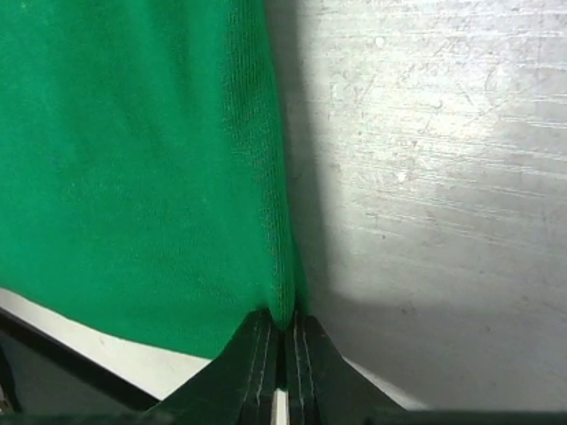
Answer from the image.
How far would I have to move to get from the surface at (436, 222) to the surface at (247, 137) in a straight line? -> 4.9 cm
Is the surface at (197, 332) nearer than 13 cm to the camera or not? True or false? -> false
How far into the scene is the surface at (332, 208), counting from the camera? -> 13.0 cm
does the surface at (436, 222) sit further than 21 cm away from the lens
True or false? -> false
